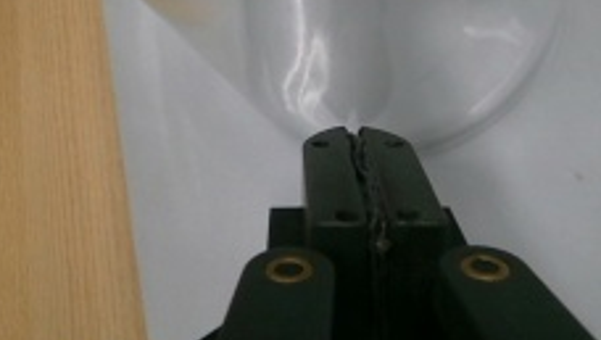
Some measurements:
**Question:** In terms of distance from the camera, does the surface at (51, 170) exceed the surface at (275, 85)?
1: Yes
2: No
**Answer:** 1

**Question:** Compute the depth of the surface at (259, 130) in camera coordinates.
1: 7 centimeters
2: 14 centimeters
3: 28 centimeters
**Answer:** 2

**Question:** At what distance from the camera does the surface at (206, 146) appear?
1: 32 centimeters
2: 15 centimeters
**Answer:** 2

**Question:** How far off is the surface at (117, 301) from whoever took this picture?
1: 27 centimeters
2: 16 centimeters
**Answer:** 2

